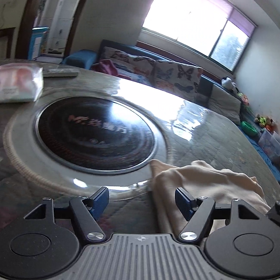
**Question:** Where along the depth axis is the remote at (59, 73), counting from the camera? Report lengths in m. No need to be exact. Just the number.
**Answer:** 0.40

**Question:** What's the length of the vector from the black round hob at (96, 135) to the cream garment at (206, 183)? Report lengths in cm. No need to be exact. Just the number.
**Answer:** 19

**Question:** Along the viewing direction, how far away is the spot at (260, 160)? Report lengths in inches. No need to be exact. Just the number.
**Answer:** 19

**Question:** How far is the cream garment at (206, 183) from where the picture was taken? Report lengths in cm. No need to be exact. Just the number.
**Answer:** 23

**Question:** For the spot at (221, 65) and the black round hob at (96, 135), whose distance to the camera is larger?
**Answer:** spot at (221, 65)

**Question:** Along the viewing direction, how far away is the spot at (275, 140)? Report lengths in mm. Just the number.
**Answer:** 1473

